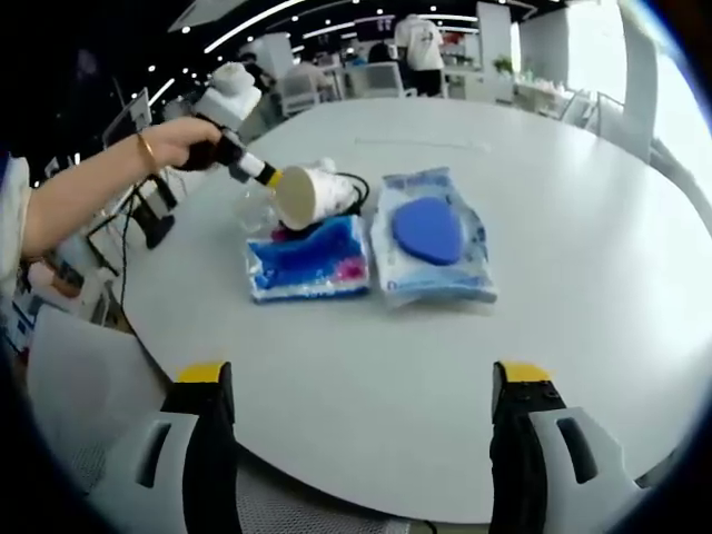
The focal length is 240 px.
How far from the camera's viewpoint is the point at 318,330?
20.7 centimetres

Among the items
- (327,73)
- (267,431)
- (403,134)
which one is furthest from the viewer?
(327,73)

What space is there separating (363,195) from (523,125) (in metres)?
0.64

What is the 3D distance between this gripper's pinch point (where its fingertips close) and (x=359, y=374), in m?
0.06

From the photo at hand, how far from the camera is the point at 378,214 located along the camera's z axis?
0.911 ft

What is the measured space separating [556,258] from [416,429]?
23.9cm

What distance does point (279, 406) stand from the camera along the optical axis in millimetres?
162

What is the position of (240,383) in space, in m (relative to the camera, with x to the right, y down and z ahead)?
(-0.111, 0.111, 0.178)

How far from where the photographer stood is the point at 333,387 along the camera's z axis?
170 mm

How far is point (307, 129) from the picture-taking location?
65.7cm

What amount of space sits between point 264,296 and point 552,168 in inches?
21.88

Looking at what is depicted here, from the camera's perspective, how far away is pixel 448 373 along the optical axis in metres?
0.16

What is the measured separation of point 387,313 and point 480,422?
0.12 meters

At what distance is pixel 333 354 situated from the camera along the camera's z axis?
0.621 ft

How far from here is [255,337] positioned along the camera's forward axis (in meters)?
0.21

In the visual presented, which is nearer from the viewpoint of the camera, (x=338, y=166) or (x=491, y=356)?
(x=491, y=356)

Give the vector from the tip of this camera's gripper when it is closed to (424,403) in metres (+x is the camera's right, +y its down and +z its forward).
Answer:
(0.037, 0.049, 0.022)

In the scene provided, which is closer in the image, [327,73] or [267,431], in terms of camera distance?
[267,431]

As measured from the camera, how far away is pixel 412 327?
0.19 m

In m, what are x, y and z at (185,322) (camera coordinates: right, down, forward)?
(-0.223, 0.075, 0.233)

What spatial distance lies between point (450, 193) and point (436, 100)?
2.459 ft

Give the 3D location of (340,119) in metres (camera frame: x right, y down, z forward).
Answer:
(-0.064, -0.475, 0.675)

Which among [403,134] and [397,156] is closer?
[397,156]

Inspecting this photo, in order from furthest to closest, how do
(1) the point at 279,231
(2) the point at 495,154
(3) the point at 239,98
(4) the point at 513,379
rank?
(2) the point at 495,154 > (1) the point at 279,231 > (3) the point at 239,98 > (4) the point at 513,379

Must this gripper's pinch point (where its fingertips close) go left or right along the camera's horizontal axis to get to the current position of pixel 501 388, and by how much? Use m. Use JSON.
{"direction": "right", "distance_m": 0.047}

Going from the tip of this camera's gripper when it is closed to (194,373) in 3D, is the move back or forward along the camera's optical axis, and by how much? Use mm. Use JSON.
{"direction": "back", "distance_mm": 52}

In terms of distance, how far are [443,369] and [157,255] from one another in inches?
20.89
